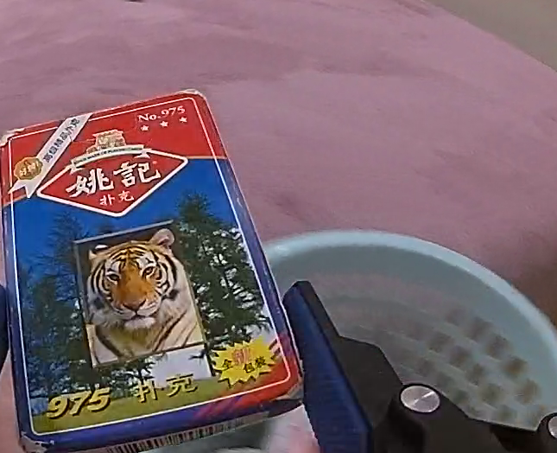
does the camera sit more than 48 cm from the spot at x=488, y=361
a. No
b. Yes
a.
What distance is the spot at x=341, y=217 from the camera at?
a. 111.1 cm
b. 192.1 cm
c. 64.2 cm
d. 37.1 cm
c.
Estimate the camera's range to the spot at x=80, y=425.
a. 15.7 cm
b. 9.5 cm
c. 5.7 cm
b.
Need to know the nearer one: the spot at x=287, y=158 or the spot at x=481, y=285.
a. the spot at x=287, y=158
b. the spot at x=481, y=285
b.
